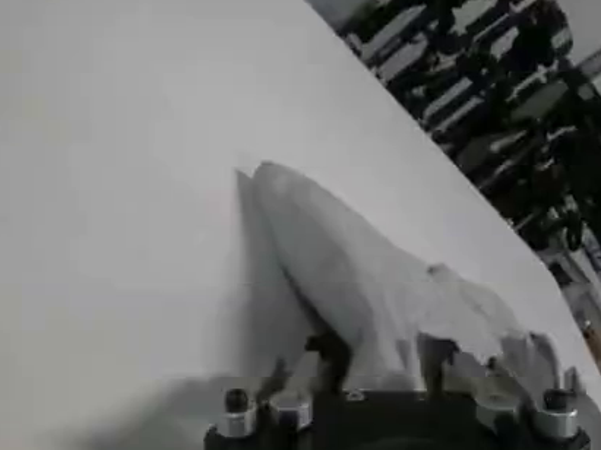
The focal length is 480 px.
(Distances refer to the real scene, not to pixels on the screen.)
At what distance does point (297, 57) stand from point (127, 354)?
318 millimetres

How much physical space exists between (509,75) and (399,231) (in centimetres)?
99.9

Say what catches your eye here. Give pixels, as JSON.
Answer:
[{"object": "grey cloth", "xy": [364, 285]}]

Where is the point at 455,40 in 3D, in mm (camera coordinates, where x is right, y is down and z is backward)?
(317, -378, -960)

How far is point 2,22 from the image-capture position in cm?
18.8

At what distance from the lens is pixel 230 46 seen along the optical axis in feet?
1.059

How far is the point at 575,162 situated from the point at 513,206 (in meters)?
0.237

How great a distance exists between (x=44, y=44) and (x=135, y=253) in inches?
3.66

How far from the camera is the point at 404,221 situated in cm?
39.3

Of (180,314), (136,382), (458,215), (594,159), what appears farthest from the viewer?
(594,159)

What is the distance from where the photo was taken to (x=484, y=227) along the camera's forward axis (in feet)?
1.992

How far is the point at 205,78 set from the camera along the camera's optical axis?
277 mm

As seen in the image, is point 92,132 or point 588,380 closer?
point 92,132

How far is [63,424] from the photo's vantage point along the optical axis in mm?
128

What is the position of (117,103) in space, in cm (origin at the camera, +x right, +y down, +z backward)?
(-7.6, -5.1, -21.1)

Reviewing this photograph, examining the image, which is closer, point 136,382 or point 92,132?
point 136,382

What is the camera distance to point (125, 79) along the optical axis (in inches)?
8.81

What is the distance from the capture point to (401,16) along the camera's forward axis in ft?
3.717
